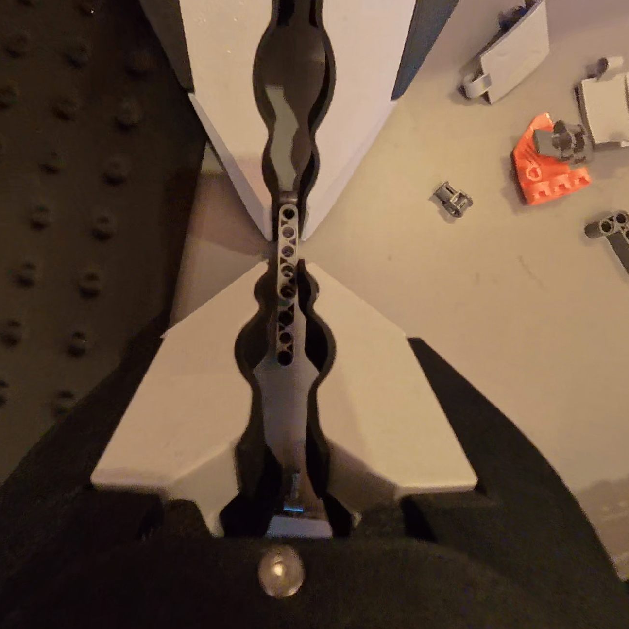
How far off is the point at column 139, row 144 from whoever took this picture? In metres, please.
0.144m
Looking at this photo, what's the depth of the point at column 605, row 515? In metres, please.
0.180m
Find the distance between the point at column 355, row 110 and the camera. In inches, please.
4.7in
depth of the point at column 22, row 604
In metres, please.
0.048m
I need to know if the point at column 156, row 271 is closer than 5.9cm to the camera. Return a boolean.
false
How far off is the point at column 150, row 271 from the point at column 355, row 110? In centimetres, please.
9.3cm
